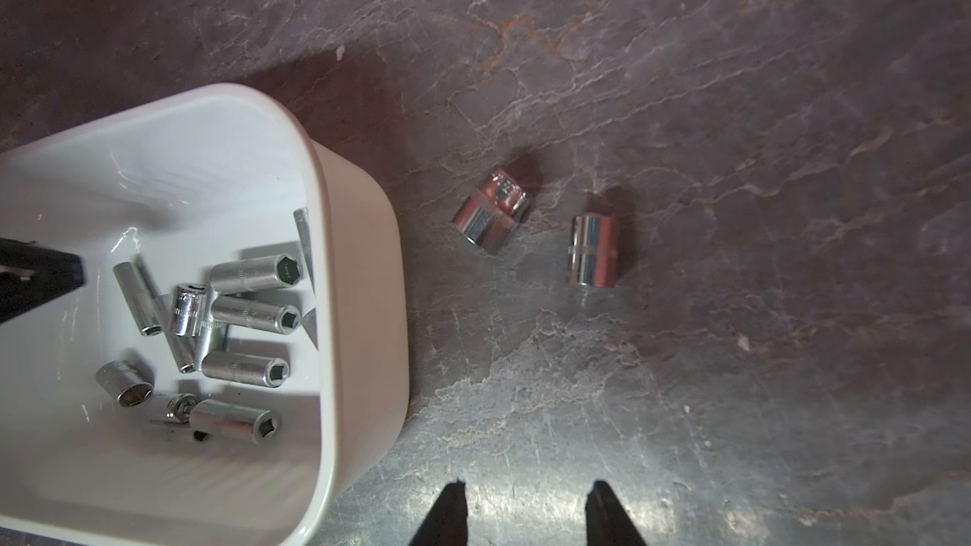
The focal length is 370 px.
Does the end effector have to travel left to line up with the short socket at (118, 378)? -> yes
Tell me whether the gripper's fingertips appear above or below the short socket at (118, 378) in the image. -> below
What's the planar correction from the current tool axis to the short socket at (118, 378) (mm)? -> left 251 millimetres, down 57 millimetres
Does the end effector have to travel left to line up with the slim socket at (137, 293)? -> yes
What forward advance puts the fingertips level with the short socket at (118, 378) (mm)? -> 119 millimetres
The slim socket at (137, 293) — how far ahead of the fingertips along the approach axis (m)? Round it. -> 0.14 metres
